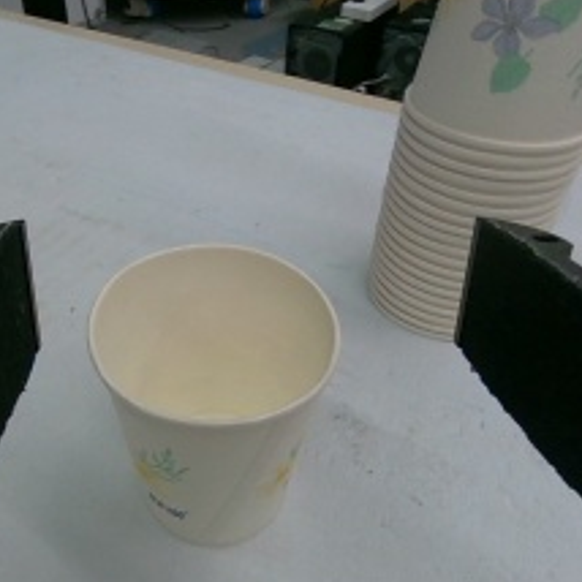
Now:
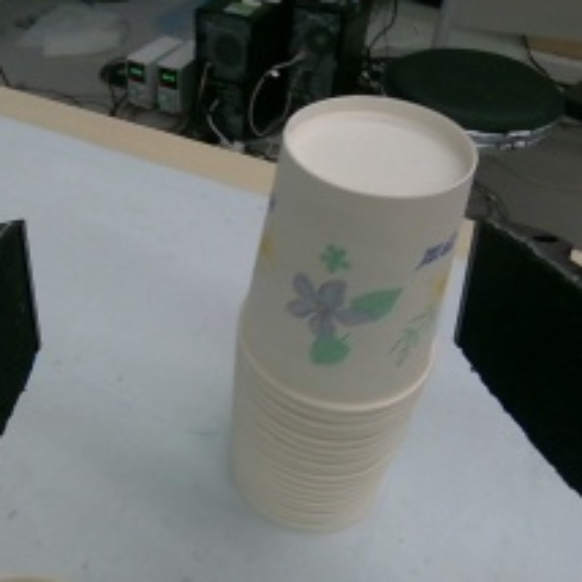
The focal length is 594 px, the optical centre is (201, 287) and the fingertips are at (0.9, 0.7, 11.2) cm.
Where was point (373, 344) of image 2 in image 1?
[553, 63]
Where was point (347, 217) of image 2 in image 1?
out of view
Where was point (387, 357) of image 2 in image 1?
[565, 83]
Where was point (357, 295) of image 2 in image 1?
out of view
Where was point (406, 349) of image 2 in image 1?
out of view
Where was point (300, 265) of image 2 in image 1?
out of view
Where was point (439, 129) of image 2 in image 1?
out of view
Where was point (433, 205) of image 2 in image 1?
out of view
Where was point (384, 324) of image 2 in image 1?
[567, 39]
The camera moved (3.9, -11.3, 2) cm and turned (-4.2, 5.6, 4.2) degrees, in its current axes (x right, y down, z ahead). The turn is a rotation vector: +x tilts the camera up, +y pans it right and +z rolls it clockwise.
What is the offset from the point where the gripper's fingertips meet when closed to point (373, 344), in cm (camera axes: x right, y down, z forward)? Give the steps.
Match in image 1: (553, 63)
Lens distortion: small
Corrected for the turn = (553, 63) rotated by (4.2, -5.6, -4.2) degrees = (470, 2)
Parallax in y = 2 − 344 = -342 px
Pixels from centre = 2 − 287 = -285 px
Depth = (focal length × move down − pixels from centre × move ahead) ÷ parallax = (594 × (-11.3) − (-285) × 2) ÷ (-342) = (-6712.2 − (-570)) ÷ (-342) = -6142.2 ÷ (-342) = 18.0 cm
Right of the camera = (x − centre x) × depth ÷ focal length = (373 − 201) × 18.0 ÷ 594 = 5.2 cm
Down from the camera = (y − centre y) × depth ÷ focal length = (344 − 287) × 18.0 ÷ 594 = 1.7 cm
From the fingertips = (right, down, depth) − fingertips = (5.2, 1.7, 18.0) − (0.9, 0.7, 11.2) = (4.3, 1.0, 6.8) cm
Would closing now pinch that exact spot? no
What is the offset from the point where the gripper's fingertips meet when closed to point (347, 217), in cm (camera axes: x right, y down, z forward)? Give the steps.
Match in image 1: out of view, so can't triangulate
Estimated depth ≈ 15.2 cm
Right of the camera = (x − centre x) × depth ÷ focal length = (347 − 201) × 15.2 ÷ 594 = 3.7 cm
Down from the camera = (y − centre y) × depth ÷ focal length = (217 − 287) × 15.2 ÷ 594 = -1.8 cm
From the fingertips = (right, down, depth) − fingertips = (3.7, -1.8, 15.2) − (0.9, 0.7, 11.2) = (2.8, -2.5, 4.0) cm
Would closing now pinch that exact spot? no
